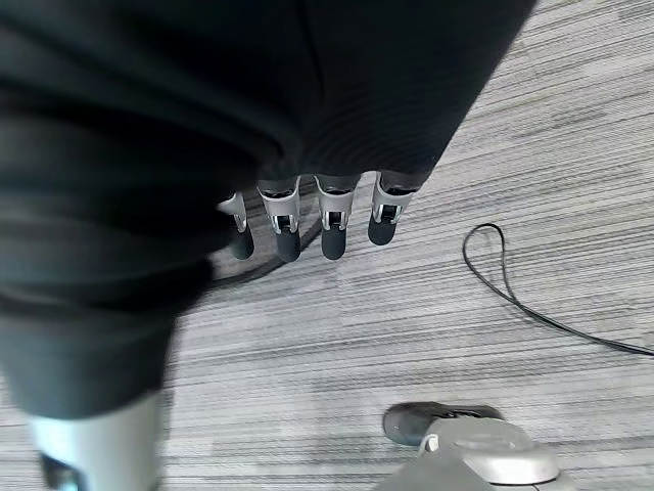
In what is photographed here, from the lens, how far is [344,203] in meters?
0.161

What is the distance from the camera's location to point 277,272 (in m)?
0.691

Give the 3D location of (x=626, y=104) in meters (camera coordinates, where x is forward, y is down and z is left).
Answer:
(0.544, -0.267, -0.540)

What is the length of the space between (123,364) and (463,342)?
59.9cm

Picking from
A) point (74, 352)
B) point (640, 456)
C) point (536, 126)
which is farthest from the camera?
point (536, 126)

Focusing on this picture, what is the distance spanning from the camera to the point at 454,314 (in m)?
0.571

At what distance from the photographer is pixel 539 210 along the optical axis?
0.558 m

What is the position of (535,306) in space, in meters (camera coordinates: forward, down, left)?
(0.537, 0.075, -0.372)

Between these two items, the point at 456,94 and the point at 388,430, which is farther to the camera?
the point at 388,430

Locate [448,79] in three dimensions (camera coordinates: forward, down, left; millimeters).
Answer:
(66, -37, -28)

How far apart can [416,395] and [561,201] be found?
416 mm

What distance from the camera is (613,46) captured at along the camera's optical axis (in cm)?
56.5

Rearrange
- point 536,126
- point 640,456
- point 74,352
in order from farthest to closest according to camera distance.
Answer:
point 536,126 > point 640,456 > point 74,352

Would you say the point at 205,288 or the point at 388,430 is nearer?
the point at 205,288

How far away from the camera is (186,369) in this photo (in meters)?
0.750

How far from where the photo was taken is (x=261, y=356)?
683 millimetres

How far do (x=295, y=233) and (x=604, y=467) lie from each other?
2.081ft

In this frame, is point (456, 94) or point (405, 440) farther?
point (405, 440)

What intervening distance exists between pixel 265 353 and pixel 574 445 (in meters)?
0.545

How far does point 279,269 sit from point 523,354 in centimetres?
46.7

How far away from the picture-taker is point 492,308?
55.5cm

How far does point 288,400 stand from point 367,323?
0.732 feet

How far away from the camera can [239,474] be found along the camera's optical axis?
66.3 centimetres
